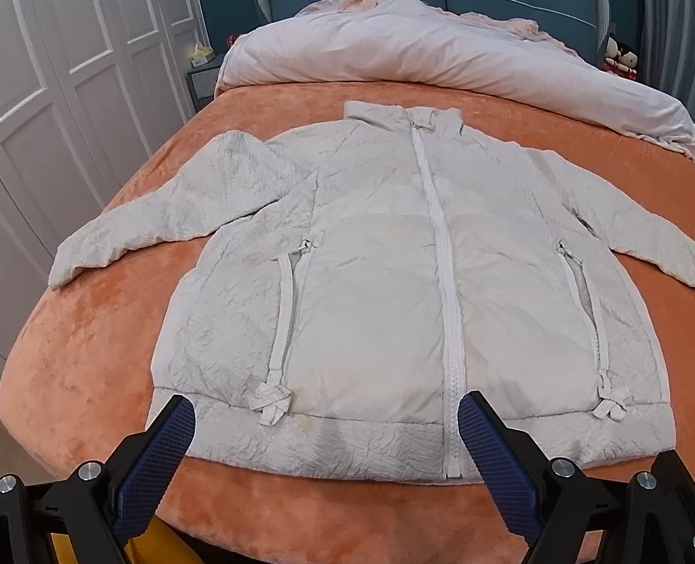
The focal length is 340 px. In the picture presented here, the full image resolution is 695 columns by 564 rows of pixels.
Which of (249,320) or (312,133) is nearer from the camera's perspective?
(249,320)

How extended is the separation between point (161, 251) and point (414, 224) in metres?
0.340

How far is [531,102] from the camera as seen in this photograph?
782 millimetres

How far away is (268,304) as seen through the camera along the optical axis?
31.9cm

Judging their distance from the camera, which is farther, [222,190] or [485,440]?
[222,190]

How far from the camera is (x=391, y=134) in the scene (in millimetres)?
563

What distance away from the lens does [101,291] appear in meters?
0.384

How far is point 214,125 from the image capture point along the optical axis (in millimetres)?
745

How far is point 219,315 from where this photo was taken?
12.33 inches

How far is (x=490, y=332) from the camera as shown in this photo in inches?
10.54

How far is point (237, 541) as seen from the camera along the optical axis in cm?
20.7

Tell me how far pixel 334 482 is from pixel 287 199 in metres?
0.353

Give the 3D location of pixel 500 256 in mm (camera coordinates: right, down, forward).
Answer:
(158, -28, 328)

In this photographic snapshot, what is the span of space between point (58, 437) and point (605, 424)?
0.535 metres

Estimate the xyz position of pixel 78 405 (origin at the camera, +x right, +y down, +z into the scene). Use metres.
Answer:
(-0.296, 0.132, 0.272)

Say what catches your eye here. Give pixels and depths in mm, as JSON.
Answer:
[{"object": "white jacket", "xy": [414, 288], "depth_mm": 314}, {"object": "orange bed", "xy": [78, 376], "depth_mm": 296}]

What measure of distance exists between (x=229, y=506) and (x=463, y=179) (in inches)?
19.69

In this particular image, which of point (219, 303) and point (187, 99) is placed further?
point (187, 99)
